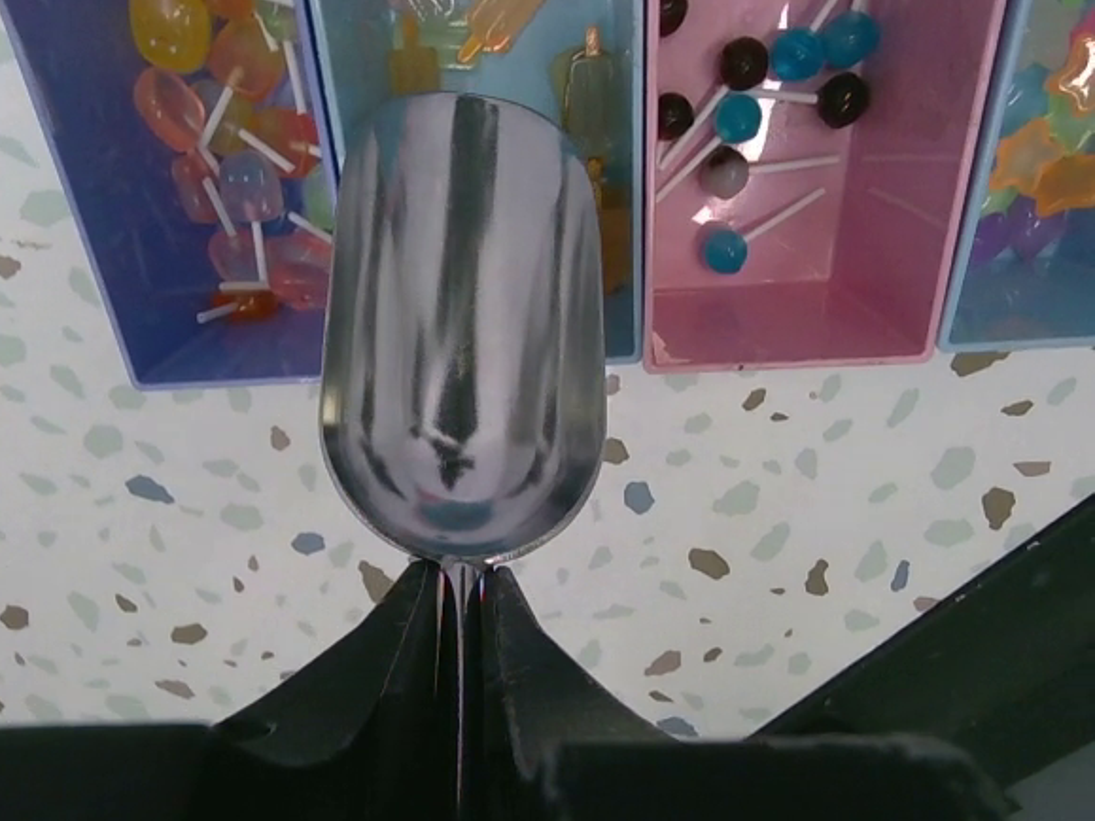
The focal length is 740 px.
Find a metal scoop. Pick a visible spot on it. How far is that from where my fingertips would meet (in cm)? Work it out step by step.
Where the fingertips would meet: at (461, 574), depth ≈ 14.8 cm
Metal scoop: at (462, 366), depth ≈ 12.9 cm
Forward = object depth - fingertip depth = 12.9 - 14.8 = -1.9 cm
Right of the fingertips ≈ 0.1 cm
Down from the fingertips ≈ -3.9 cm
Total distance = √(forward² + right² + down²) = √((-1.9)² + 0.1² + (-3.9)²) = 4.3 cm
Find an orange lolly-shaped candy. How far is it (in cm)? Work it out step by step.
Pixel: (173, 31)
Edges: (133, 33), (210, 33)
Size in pixels = 210 - 133 = 77 px
Real size ≈ 2.2 cm
Depth = focal length · real size / size in pixels = 740 · 2.2 / 77 = 21.1 cm
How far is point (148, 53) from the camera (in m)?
0.213
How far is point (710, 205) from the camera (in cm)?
23.7
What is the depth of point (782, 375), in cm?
27.2
